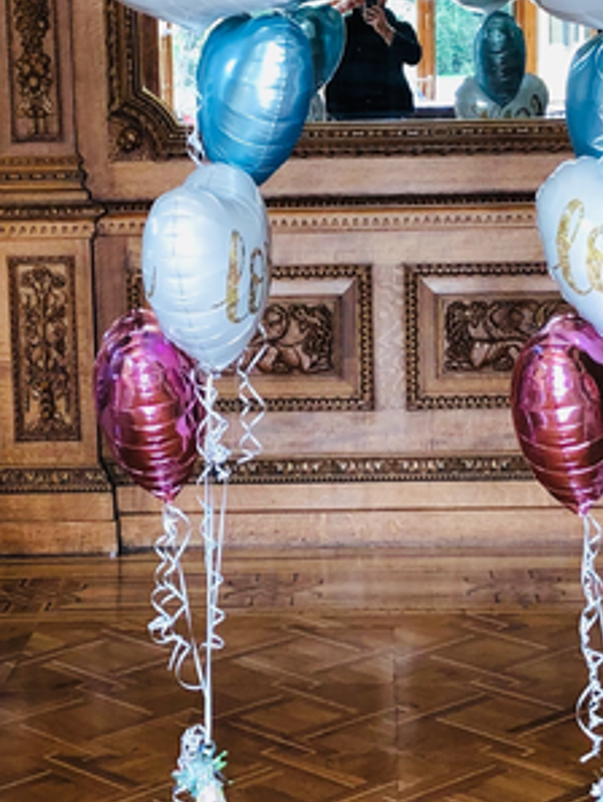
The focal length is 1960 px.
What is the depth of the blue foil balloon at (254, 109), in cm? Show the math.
Edges: (259, 15), (259, 185)
Actual size ≈ 28.3 cm
Size in pixels = 185 - 15 = 170 px
Depth = focal length * actual size / size in pixels = 1960 * 28.3 / 170 = 326.3 cm
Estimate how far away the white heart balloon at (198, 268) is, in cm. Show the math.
Edges: (208, 162), (208, 373)
Actual size ≈ 34.1 cm
Size in pixels = 373 - 162 = 211 px
Depth = focal length * actual size / size in pixels = 1960 * 34.1 / 211 = 316.8 cm
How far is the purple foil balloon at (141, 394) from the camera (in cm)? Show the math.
Edges: (144, 309), (163, 502)
Actual size ≈ 33.7 cm
Size in pixels = sqrt((163 - 144)^2 + (502 - 309)^2) = 194 px
Depth = focal length * actual size / size in pixels = 1960 * 33.7 / 194 = 340.5 cm
